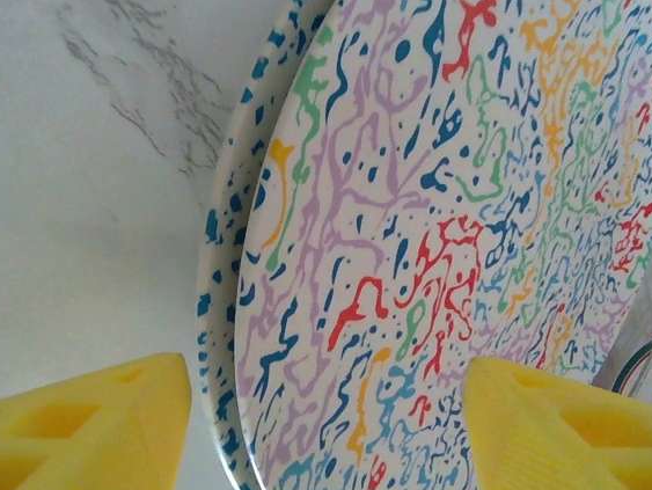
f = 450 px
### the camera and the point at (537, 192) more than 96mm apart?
yes

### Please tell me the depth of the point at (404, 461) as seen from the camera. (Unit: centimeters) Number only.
17.1

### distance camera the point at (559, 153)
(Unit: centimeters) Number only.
17.6

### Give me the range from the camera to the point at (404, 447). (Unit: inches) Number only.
6.6

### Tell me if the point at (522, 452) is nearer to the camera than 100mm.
yes

